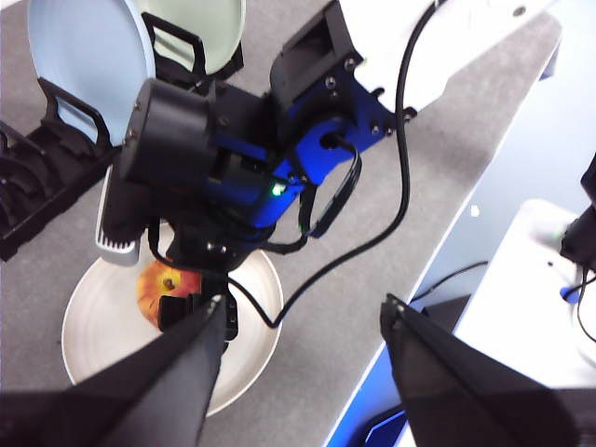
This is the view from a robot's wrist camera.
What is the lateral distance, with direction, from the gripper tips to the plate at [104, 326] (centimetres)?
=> left: 19.2
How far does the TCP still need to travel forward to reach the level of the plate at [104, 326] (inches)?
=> 9.2
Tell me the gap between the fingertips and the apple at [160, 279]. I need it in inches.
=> 11.1
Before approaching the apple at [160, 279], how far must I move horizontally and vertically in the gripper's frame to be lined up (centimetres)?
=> left: 13.0, then down: 10.9
